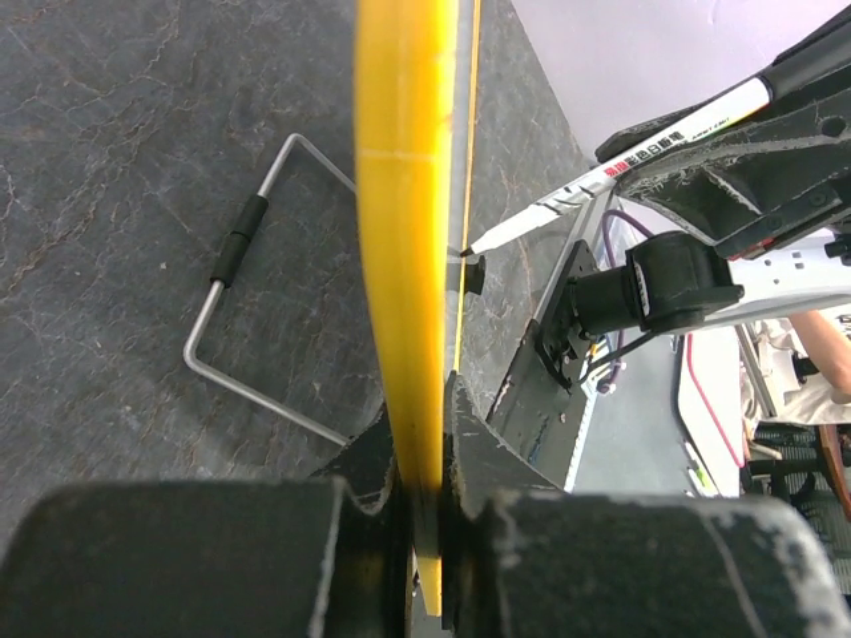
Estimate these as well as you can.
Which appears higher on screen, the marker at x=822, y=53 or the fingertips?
In the photo, the marker at x=822, y=53 appears higher than the fingertips.

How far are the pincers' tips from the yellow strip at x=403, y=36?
I estimate 11.0 centimetres.

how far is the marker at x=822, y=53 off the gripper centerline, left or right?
Roughly 15.4 centimetres right for the marker at x=822, y=53.

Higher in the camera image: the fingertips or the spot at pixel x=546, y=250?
The spot at pixel x=546, y=250 is higher in the camera image.

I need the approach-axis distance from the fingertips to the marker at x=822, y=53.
12.6 centimetres or so.

